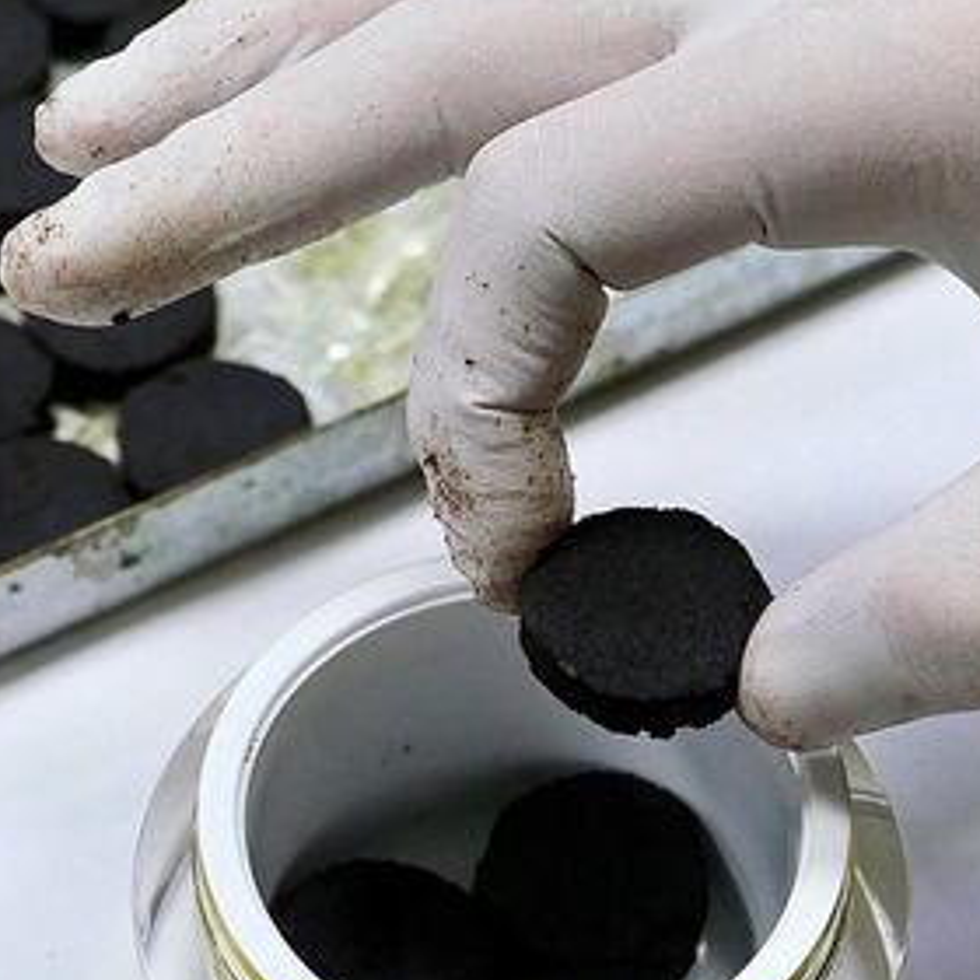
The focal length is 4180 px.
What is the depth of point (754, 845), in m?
0.53
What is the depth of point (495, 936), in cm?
52.1
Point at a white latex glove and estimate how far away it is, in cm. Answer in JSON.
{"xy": [925, 124], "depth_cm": 50.2}
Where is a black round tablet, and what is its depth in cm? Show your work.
Pixel: (642, 621)
Endpoints: (523, 621), (764, 610)
Apparent size = sqrt((764 - 523)**2 + (621 - 610)**2) = 241 px
Actual size ~ 2.8 cm
Depth = focal length * actual size / apparent size = 4180 * 2.8 / 241 = 48.6 cm
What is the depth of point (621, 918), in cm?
51.5
